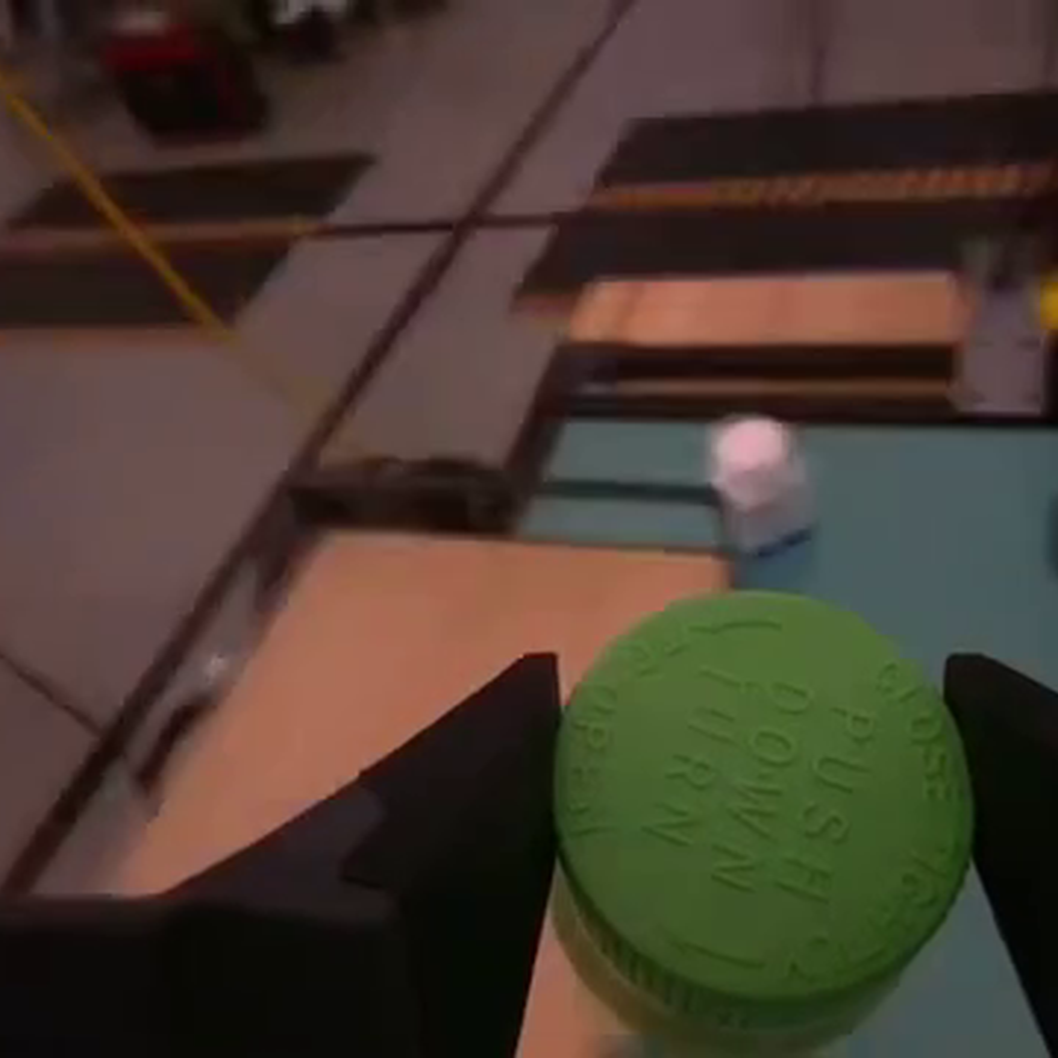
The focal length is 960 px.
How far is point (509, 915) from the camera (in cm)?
8.1
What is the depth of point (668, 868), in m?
0.087
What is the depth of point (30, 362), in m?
2.787
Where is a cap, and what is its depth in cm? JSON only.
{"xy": [759, 809], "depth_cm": 8.9}
